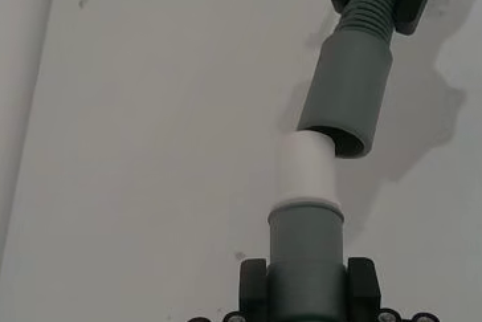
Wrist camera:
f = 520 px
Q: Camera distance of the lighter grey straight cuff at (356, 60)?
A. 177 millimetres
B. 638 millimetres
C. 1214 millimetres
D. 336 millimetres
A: A
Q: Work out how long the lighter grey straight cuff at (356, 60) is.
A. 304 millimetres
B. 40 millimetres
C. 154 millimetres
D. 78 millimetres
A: B
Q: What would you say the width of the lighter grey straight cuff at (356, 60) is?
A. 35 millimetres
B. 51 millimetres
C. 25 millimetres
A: C
